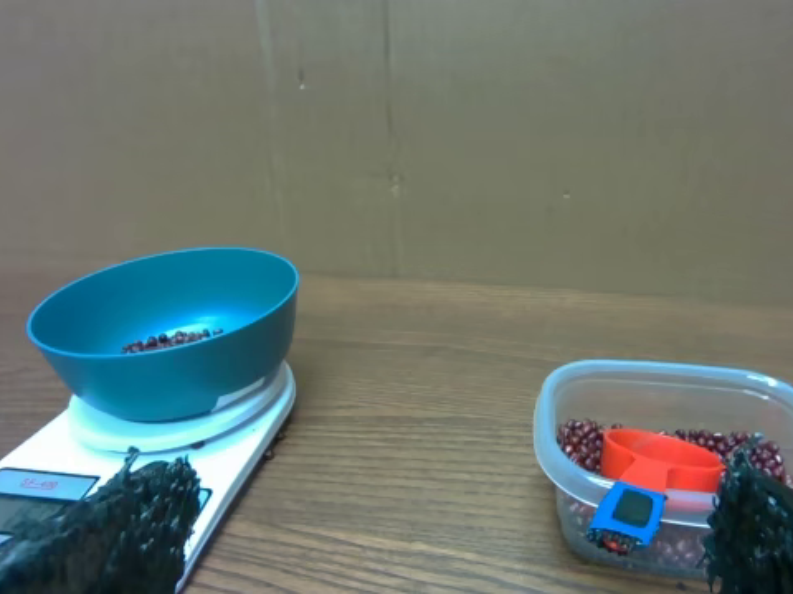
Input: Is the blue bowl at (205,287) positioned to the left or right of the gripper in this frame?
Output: left
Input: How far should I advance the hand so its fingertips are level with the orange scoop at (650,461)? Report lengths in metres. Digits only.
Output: 0.137
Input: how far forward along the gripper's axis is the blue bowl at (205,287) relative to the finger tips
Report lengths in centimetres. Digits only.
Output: 33.5
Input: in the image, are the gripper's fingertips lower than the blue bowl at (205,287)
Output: yes
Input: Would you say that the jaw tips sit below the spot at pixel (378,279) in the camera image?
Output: yes
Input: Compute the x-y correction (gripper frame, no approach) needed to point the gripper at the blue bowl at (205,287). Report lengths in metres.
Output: 0.215 left and 0.109 down
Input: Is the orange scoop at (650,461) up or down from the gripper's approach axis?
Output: down
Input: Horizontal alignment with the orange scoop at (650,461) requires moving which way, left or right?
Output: right
